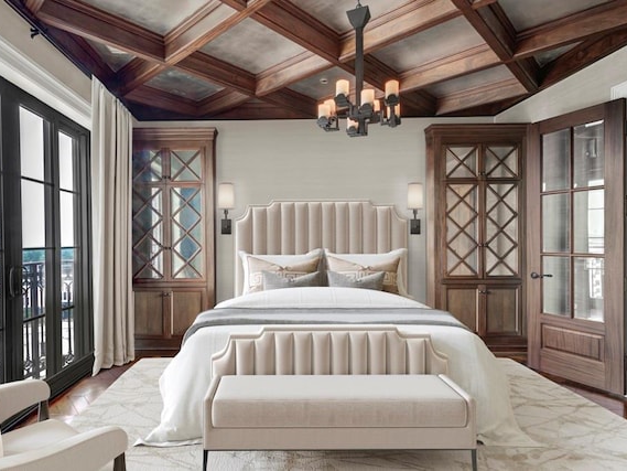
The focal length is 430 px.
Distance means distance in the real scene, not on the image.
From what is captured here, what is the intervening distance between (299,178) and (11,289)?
297cm

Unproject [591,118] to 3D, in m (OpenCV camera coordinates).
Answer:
(2.31, -0.97, 3.53)

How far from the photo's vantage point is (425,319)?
2.74m

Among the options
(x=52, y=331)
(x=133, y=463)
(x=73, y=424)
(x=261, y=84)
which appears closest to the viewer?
(x=133, y=463)

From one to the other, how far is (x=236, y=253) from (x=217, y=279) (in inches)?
18.9

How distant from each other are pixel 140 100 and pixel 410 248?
335 centimetres

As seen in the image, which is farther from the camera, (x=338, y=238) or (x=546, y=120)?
(x=338, y=238)

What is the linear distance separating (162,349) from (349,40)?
12.0 ft

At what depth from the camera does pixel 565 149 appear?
3825 millimetres

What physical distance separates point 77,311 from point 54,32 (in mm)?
2369

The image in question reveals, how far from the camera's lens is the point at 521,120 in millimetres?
4670

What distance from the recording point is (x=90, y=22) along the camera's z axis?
2.97 m

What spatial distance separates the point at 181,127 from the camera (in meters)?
4.94

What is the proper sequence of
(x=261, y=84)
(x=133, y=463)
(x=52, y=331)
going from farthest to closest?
(x=261, y=84), (x=52, y=331), (x=133, y=463)

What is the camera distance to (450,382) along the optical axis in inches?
88.2

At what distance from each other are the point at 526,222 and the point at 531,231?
0.46m

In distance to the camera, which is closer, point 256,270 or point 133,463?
point 133,463

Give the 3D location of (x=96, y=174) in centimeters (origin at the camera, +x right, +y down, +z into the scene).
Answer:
(-195, -54, 387)

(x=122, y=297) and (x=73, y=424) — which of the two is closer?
(x=73, y=424)

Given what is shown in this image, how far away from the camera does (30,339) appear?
10.7ft

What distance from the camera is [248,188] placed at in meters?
4.96

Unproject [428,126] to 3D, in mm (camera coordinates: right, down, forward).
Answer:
(1314, -1250, 4884)

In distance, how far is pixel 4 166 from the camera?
114 inches
